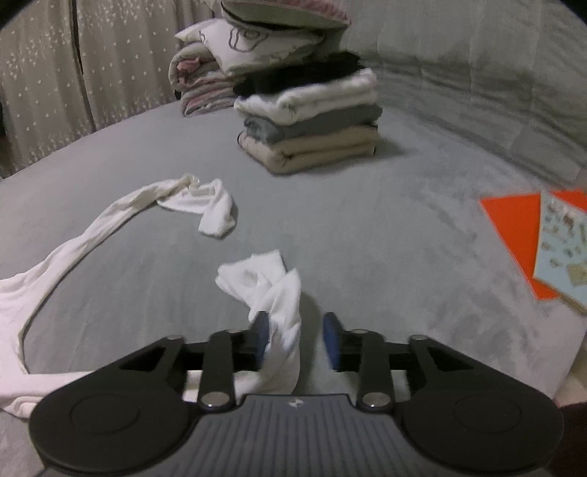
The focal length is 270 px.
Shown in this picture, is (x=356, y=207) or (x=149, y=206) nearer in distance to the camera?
(x=356, y=207)

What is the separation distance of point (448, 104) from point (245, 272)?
56.5 cm

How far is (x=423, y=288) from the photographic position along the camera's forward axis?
0.213 metres

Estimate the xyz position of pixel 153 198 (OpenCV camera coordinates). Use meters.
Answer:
(-0.211, -0.081, 0.359)

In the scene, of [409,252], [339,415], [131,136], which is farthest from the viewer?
[131,136]

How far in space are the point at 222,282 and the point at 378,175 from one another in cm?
27.0

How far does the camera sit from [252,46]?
0.699 m

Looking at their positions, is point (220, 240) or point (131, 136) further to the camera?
point (131, 136)

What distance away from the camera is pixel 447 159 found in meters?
0.392

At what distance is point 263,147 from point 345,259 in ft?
0.788

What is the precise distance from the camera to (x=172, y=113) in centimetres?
95.0

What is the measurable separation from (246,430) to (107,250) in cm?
34.0

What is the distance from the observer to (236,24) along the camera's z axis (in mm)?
673

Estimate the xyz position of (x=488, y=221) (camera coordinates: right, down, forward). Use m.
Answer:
(0.233, -0.038, 0.270)

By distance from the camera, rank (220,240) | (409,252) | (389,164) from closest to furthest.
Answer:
1. (409,252)
2. (220,240)
3. (389,164)

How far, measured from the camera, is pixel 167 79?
5.910 feet

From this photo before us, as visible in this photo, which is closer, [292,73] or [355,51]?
[292,73]

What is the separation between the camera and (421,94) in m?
0.521

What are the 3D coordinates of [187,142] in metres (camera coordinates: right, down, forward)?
(-0.260, -0.263, 0.575)

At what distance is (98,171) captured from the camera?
1.744ft

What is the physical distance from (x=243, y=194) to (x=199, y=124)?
51.1cm

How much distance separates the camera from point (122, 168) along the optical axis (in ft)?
1.687

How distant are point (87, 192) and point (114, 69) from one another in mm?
2064
